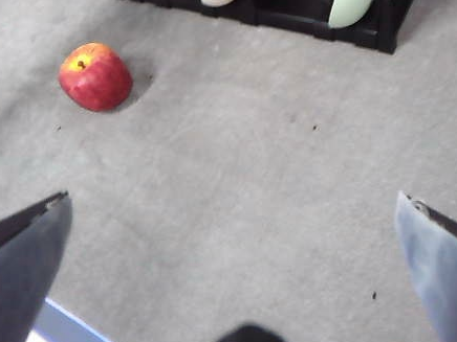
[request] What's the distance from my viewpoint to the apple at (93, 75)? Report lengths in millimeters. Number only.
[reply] 504
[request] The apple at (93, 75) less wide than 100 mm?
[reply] yes
